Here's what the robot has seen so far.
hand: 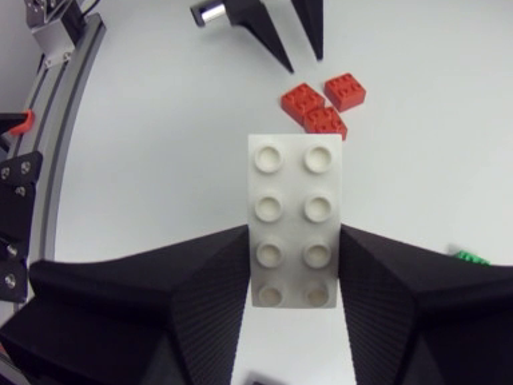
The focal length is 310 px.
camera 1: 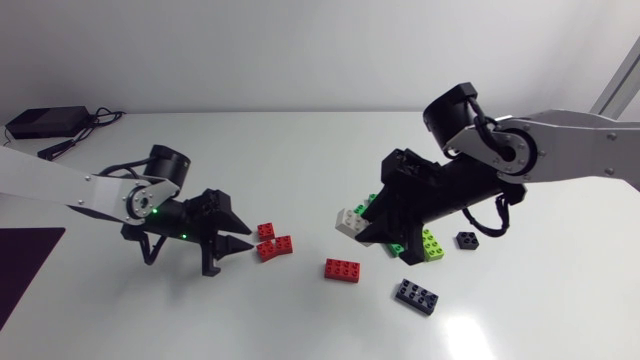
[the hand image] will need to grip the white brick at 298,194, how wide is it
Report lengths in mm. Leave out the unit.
33

